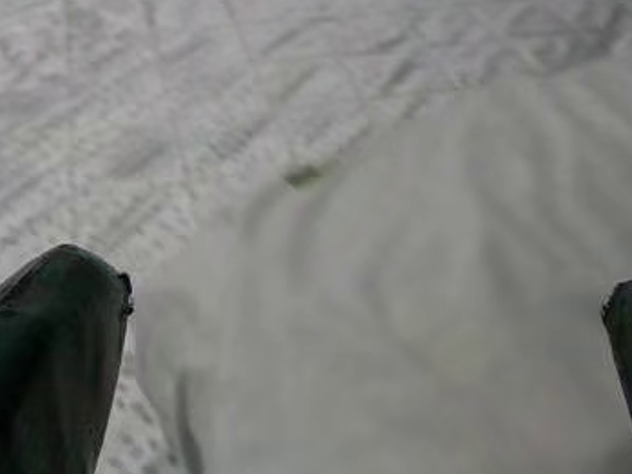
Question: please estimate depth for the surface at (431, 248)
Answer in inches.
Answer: 12.9 inches

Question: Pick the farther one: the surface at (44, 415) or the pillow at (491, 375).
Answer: the pillow at (491, 375)

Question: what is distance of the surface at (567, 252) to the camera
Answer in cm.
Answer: 31.6 centimeters

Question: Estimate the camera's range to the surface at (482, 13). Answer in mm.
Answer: 864 millimeters

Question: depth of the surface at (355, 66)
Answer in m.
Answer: 0.774 meters

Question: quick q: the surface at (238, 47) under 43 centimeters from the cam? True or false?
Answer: false

